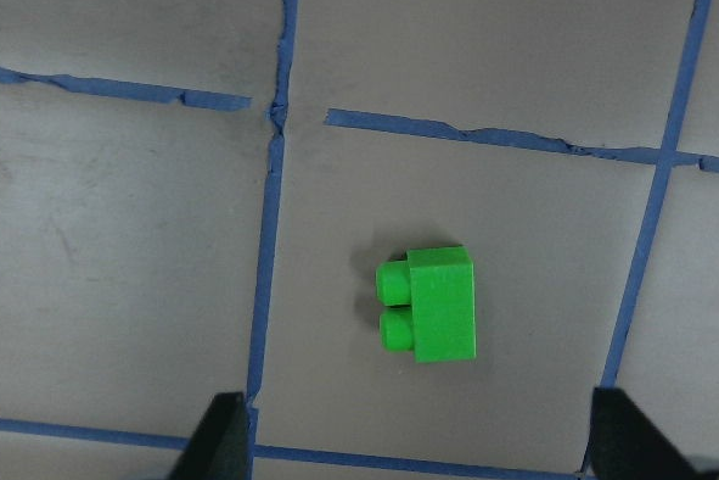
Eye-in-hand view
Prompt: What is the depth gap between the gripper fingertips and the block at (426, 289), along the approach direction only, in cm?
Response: Around 17.4 centimetres

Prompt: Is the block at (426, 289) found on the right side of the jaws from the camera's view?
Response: Yes

